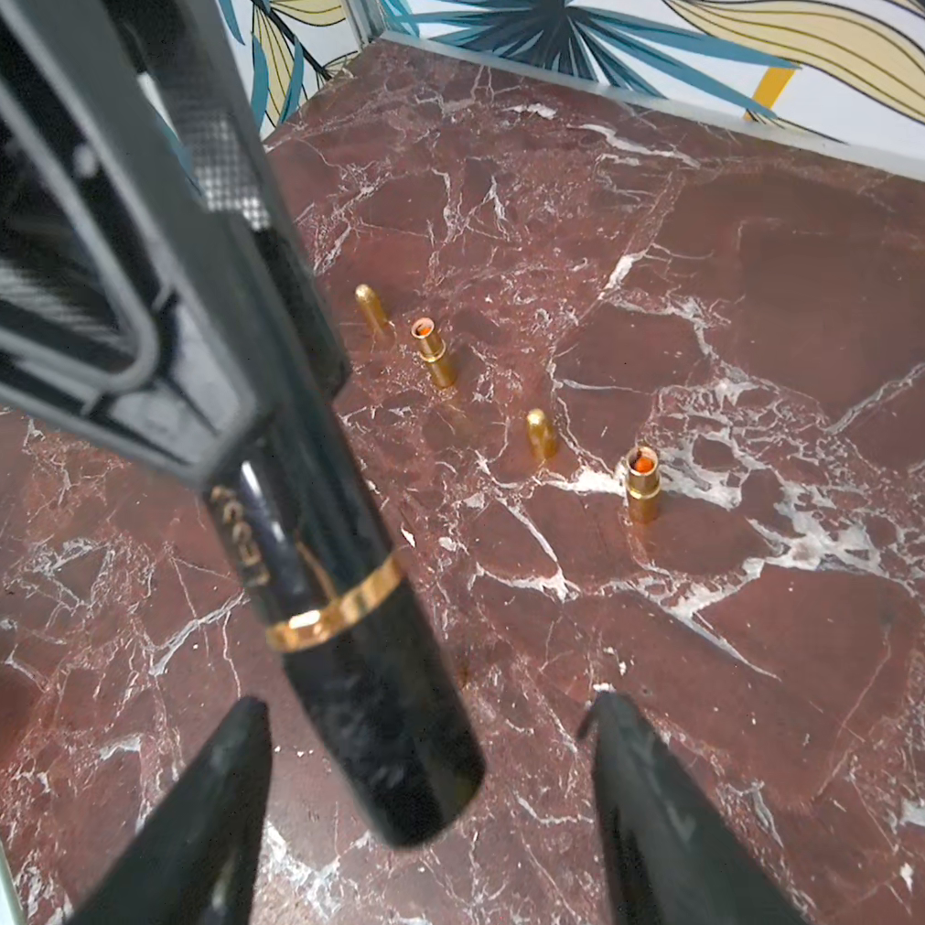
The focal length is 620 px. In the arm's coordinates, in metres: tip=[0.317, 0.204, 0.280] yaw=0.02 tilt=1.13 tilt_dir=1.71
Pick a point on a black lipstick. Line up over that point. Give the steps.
Black lipstick: at (323, 585)
Spot straight below the gripper: (429, 727)
Offset right in the picture ~ -0.004 m
Offset up in the picture ~ 0.009 m
Picture right, in the arm's axes = (cos(yaw), sin(yaw)) = (cos(0.02), sin(0.02)) = (1.000, 0.020)
Picture up, in the arm's axes = (-sin(yaw), cos(yaw)) = (-0.020, 1.000)
Move = offset right * picture right + offset up * picture up = -0.004 * (1.000, 0.020) + 0.009 * (-0.020, 1.000) = (-0.004, 0.009) m
Target = tip + move = (0.317, 0.204) + (-0.004, 0.009) = (0.313, 0.213) m
Distance to move = sqrt((-0.004)**2 + 0.009**2) = 0.010 m
Lined up to begin with (within 0.02 m)? 0.010 < 0.02, so yes
